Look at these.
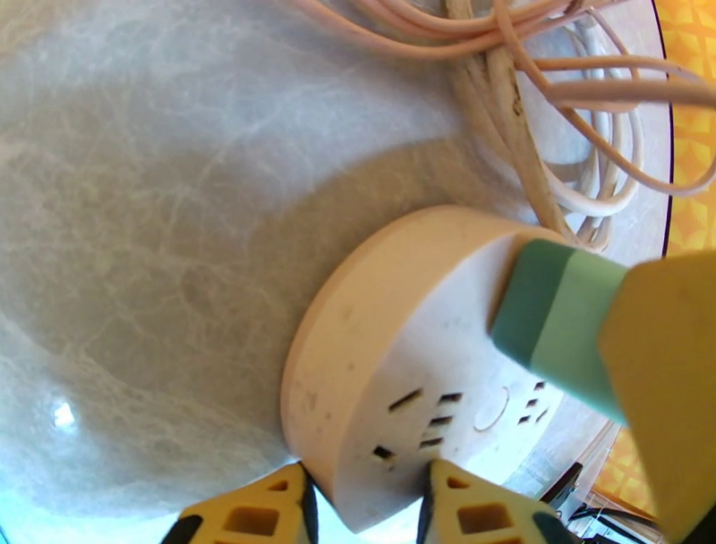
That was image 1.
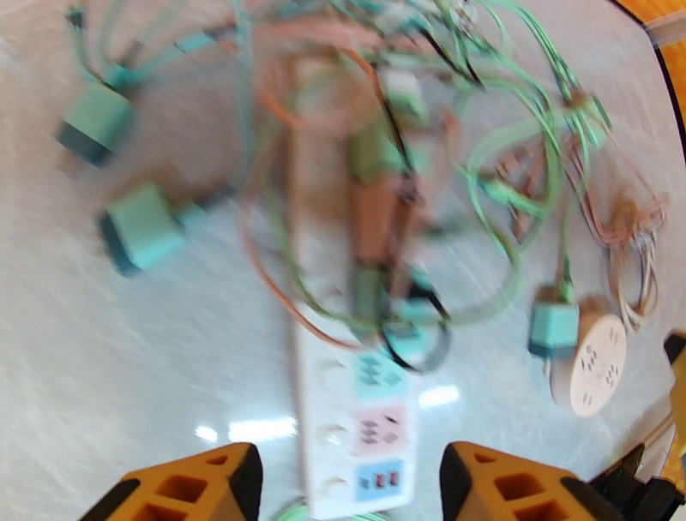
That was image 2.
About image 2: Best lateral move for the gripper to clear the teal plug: right.
